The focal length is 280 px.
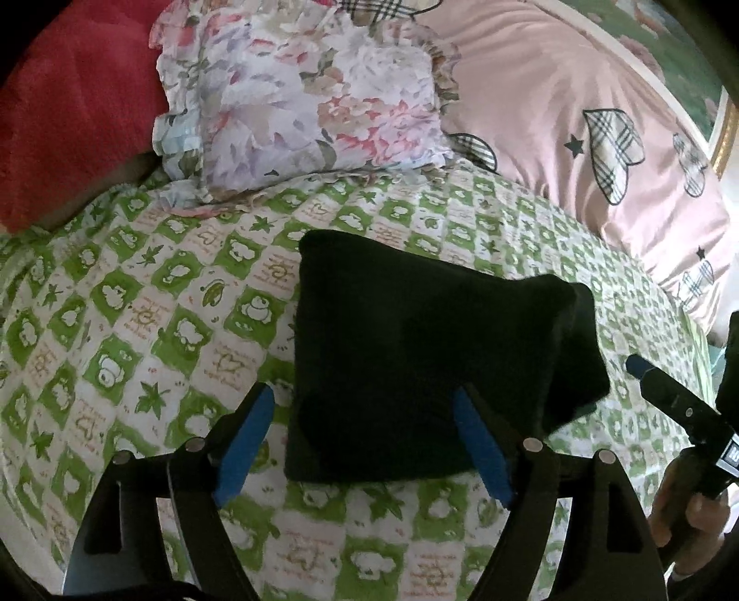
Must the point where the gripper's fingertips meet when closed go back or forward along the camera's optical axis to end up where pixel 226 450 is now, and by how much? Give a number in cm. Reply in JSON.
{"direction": "back", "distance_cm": 6.2}

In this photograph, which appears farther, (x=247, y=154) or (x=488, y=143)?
(x=488, y=143)

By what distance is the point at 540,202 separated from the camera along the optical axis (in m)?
0.419

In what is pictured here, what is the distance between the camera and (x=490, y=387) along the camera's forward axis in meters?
0.147

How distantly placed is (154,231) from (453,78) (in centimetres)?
49.0

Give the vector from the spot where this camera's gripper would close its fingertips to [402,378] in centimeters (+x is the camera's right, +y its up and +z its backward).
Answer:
(1.9, 0.1, -0.8)

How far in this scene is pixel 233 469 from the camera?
6.9 centimetres

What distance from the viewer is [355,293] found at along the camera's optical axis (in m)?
0.158

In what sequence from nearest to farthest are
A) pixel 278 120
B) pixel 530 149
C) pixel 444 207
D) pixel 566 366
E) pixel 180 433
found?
pixel 180 433 → pixel 566 366 → pixel 278 120 → pixel 444 207 → pixel 530 149

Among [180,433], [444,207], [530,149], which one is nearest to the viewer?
[180,433]

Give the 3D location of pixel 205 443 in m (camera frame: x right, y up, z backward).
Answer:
(-0.047, -0.040, -0.069)

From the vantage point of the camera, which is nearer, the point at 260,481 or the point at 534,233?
the point at 260,481

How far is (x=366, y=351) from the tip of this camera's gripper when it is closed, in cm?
1.8

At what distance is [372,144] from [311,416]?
318 mm

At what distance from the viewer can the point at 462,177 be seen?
0.406 metres

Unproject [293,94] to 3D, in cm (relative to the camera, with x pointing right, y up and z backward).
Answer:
(-7.5, 22.9, -23.2)

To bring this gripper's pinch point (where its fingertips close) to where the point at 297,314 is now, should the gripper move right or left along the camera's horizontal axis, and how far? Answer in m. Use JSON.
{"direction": "left", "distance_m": 0.038}

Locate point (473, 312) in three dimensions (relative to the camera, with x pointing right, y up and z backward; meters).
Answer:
(0.068, -0.001, -0.168)

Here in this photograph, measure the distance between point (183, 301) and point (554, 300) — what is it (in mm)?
277

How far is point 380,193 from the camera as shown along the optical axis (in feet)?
1.094

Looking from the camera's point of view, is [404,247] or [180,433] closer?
[180,433]

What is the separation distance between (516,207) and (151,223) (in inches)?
19.61

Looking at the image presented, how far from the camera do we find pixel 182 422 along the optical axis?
5.56 inches

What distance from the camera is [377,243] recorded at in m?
0.186

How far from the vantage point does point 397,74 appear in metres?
0.299

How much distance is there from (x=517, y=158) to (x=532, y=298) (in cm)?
38.8

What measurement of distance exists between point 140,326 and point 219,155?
186 mm
